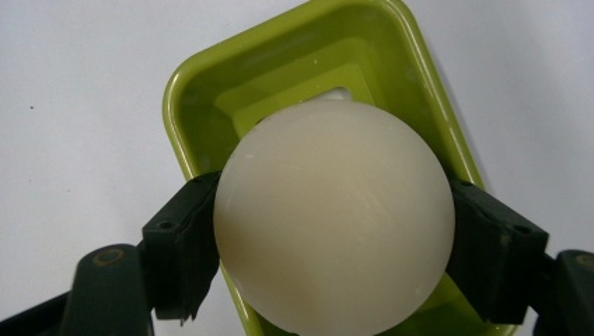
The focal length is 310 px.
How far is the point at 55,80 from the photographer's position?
15.3 cm

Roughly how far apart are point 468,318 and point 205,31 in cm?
16.5

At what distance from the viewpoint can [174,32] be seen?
144 millimetres

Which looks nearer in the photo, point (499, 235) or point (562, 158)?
point (499, 235)

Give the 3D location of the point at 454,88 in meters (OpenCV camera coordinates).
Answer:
(0.067, -0.034, 0.129)

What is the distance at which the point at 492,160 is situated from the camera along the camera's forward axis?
0.129 m

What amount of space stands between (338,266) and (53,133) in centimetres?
16.2

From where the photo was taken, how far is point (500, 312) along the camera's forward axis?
69mm

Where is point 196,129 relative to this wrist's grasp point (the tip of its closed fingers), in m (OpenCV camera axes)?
(-0.046, -0.021, 0.002)

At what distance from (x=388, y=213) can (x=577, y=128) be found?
111mm

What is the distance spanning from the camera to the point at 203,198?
80 mm

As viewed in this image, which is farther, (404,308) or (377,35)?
(377,35)

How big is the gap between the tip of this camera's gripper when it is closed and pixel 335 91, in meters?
0.044

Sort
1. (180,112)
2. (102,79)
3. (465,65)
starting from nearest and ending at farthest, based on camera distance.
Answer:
1. (180,112)
2. (465,65)
3. (102,79)

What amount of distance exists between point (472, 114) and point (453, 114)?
3.9 centimetres

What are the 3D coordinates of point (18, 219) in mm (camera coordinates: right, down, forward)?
(-145, 27, 158)

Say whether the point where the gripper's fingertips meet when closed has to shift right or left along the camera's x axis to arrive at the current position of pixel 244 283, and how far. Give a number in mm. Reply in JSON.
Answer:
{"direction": "left", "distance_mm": 22}

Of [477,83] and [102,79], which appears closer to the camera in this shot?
[477,83]

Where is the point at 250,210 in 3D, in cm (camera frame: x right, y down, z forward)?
(-1.1, 1.0, 7.4)

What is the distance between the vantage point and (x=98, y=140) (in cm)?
15.1

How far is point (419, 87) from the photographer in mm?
101

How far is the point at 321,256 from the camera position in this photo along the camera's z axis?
0.236 feet

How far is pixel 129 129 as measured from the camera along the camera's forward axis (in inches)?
5.85

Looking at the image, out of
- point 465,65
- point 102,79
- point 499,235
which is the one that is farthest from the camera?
point 102,79

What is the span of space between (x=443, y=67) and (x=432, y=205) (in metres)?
0.081

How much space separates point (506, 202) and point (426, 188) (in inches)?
3.13

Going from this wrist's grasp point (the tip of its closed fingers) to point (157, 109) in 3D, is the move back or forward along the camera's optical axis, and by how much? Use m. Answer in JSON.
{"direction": "forward", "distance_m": 0.034}
